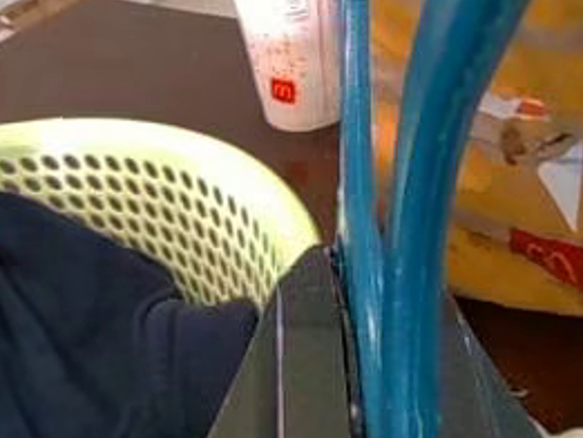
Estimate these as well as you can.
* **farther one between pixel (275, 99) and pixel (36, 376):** pixel (275, 99)
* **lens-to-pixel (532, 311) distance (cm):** 40.6
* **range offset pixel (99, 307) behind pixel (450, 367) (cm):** 33.1
